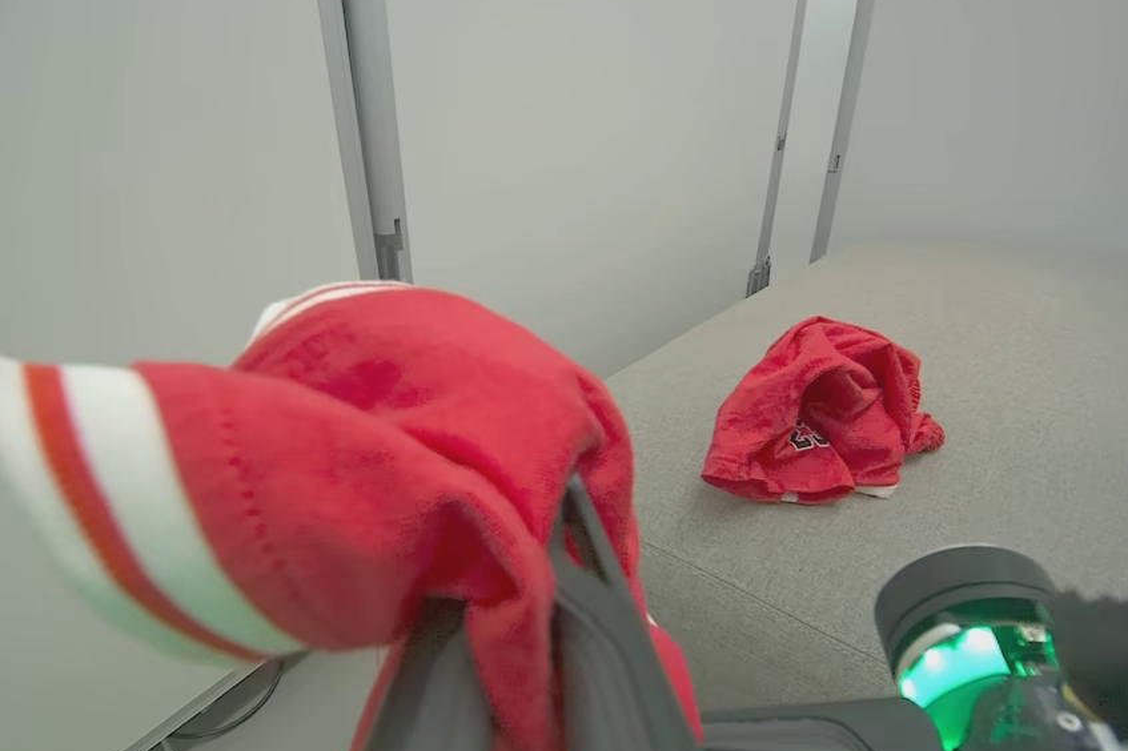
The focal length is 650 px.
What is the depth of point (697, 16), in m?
1.027
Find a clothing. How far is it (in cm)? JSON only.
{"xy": [825, 422], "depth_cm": 48.5}
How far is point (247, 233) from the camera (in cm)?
58.2
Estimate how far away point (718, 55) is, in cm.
111.5
